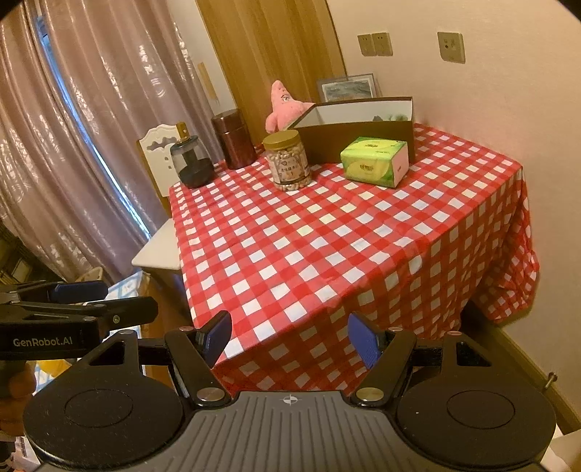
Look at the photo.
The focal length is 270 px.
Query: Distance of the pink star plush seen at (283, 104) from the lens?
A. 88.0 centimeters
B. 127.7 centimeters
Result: A. 88.0 centimeters
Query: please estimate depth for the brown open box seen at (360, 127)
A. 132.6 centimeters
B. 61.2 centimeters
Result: B. 61.2 centimeters
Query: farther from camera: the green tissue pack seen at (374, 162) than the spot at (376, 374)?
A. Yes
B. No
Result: A. Yes
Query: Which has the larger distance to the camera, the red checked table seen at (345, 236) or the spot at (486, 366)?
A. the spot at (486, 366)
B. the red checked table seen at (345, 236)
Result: B. the red checked table seen at (345, 236)
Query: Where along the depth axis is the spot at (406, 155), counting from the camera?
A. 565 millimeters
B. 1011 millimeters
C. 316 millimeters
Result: A. 565 millimeters
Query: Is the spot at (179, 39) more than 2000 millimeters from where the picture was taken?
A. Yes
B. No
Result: B. No
